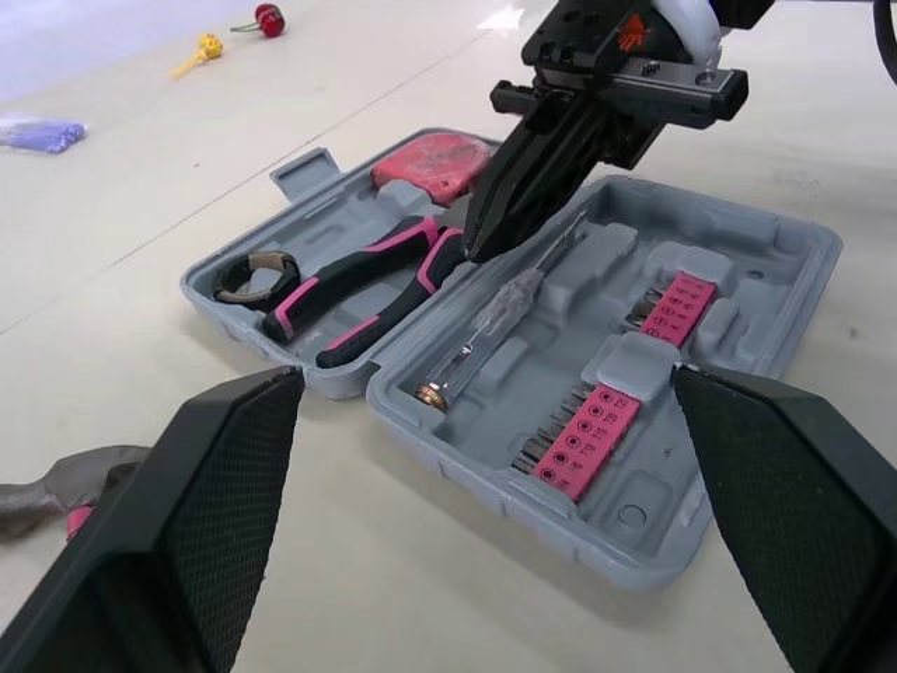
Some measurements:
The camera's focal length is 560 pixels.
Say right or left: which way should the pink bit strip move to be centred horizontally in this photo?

left

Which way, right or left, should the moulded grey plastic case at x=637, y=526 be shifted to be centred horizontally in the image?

left

